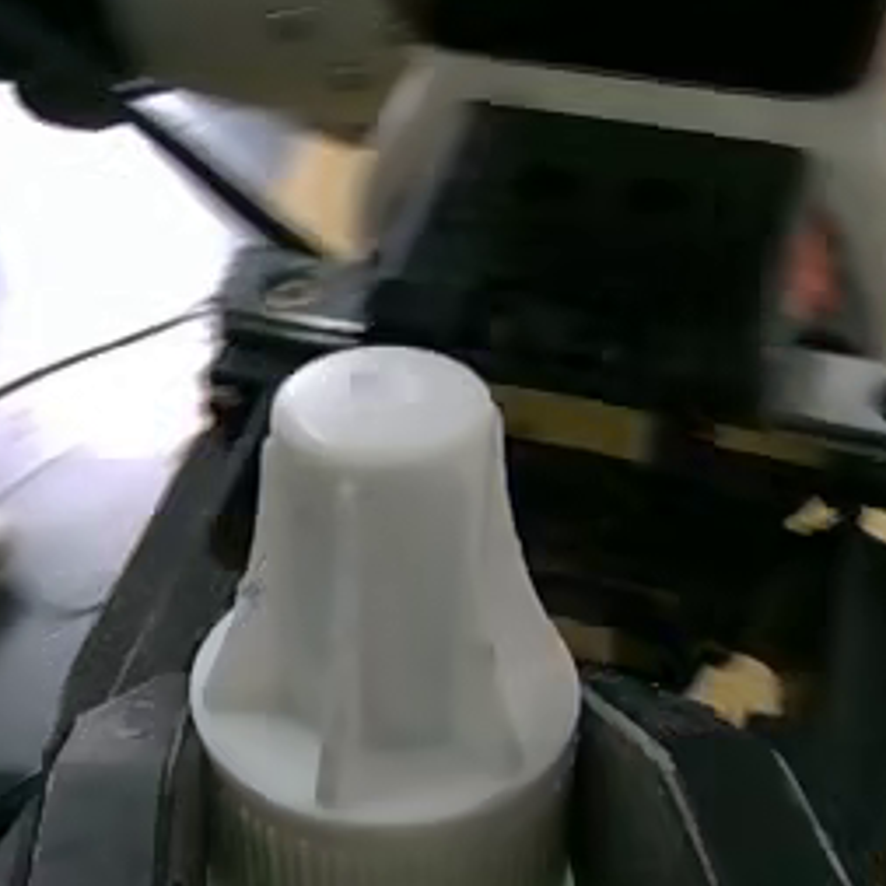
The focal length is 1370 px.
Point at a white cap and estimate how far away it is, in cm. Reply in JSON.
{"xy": [379, 674], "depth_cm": 8.5}
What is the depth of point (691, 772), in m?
0.079
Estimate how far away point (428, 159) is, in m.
0.139
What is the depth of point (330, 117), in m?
0.222
